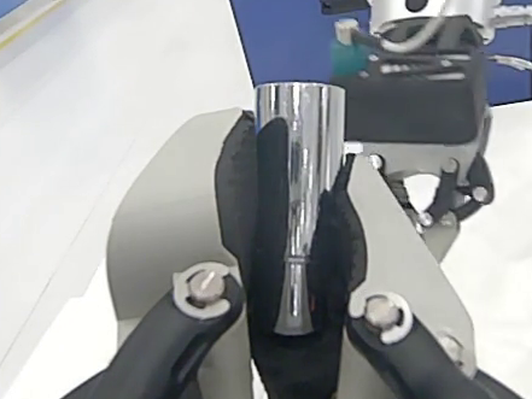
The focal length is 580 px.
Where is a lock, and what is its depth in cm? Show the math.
Pixel: (302, 158)
Opposite edges: (300, 82), (300, 335)
Size in the image = 335 - 82 = 253 px
Real size ≈ 5.3 cm
Distance from the camera = focal length · real size / size in the image = 580 · 5.3 / 253 = 12.2 cm
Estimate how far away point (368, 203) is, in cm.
11.6
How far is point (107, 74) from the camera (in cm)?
320.4
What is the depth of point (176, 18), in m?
3.824
